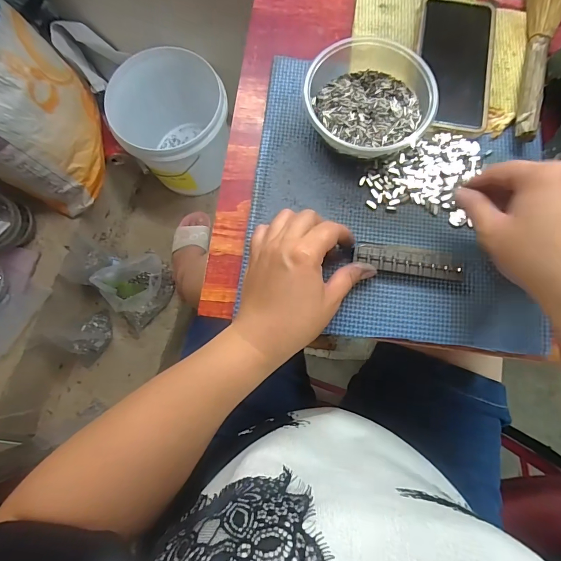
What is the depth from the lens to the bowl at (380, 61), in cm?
33.1
